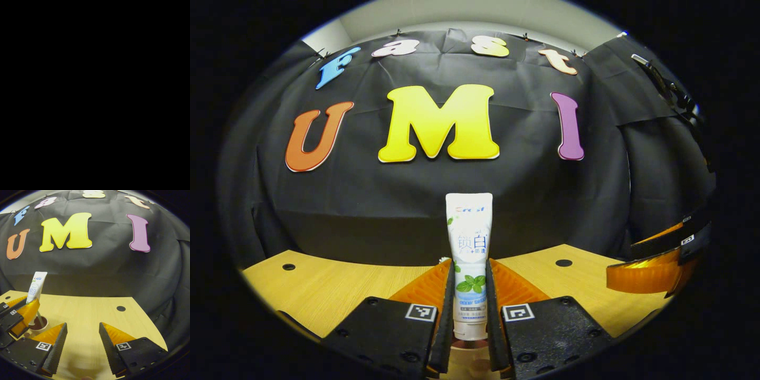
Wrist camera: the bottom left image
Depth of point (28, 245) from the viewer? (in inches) Approx. 15.7 in
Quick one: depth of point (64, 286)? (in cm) Approx. 51.5 cm
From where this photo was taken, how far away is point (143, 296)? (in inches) Approx. 21.4 in
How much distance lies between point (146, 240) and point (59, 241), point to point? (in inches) Approx. 20.6 in
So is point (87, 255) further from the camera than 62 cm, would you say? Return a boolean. False
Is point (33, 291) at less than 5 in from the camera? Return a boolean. False
